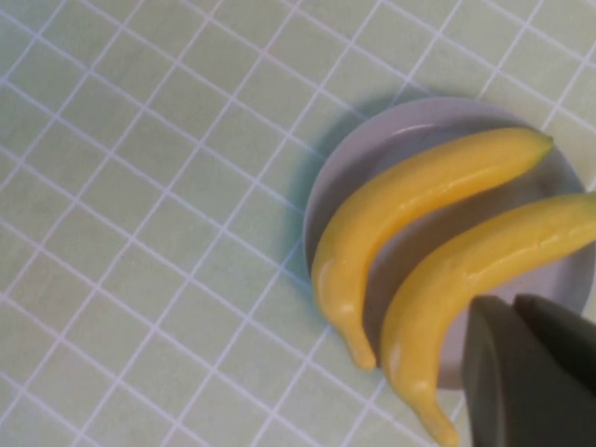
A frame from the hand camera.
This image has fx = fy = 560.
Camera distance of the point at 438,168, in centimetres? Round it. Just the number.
35
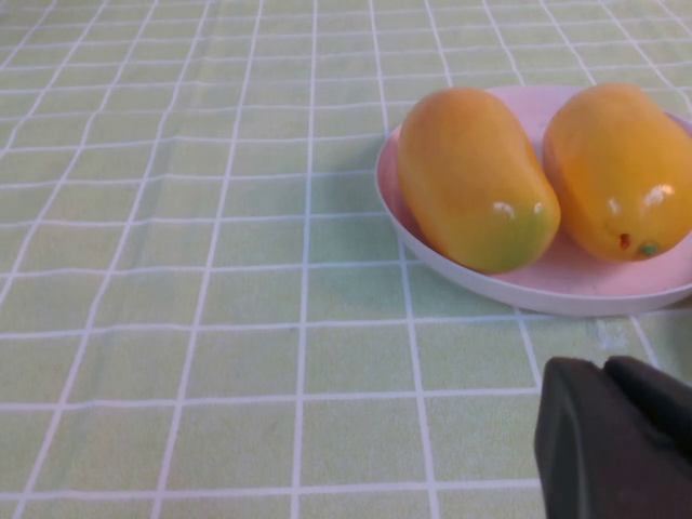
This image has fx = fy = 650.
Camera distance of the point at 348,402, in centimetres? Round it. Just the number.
26
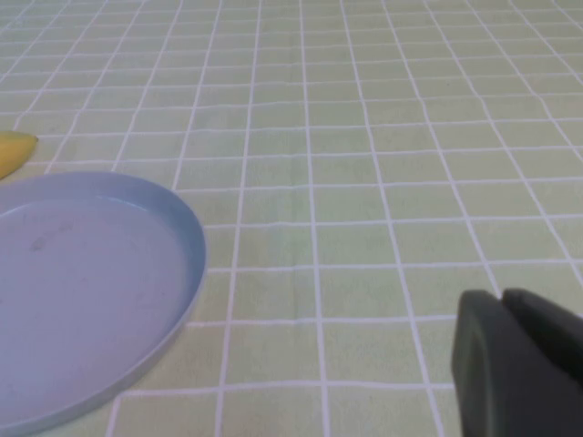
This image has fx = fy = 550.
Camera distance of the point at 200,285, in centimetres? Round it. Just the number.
30
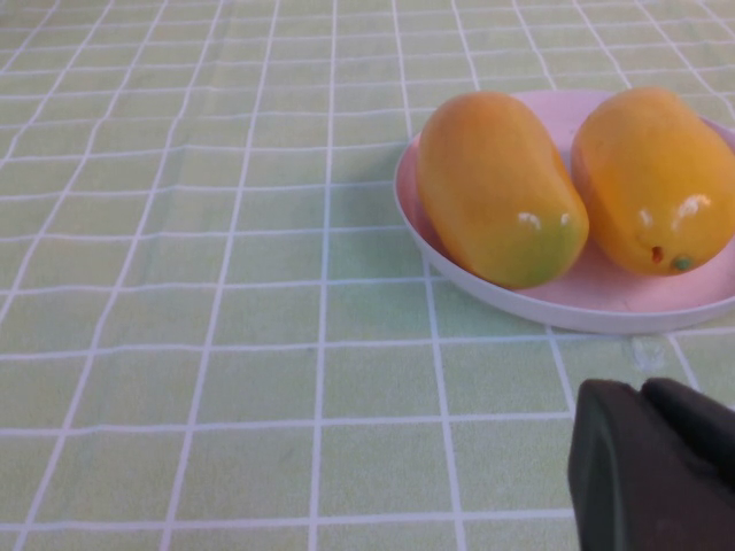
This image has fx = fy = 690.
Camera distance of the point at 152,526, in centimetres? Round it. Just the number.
23
